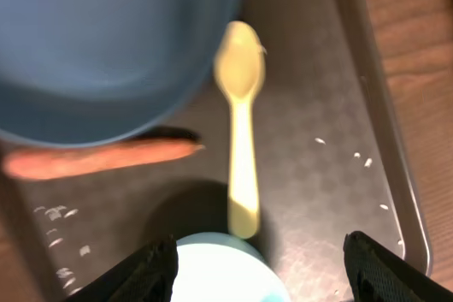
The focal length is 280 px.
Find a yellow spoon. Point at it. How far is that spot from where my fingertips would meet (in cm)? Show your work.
Where the fingertips would meet: at (255, 246), depth ≈ 9.5 cm
Yellow spoon: at (240, 56), depth ≈ 19.8 cm
Forward = object depth - fingertip depth = 19.8 - 9.5 = 10.3 cm
Right of the fingertips ≈ -1.2 cm
Down from the fingertips ≈ -9.9 cm
Distance = sqrt(forward^2 + right^2 + down^2) = sqrt(10.3^2 + (-1.2)^2 + (-9.9)^2) = 14.3 cm
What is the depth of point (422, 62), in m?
0.216
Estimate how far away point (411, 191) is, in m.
0.226
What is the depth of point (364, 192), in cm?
22.5
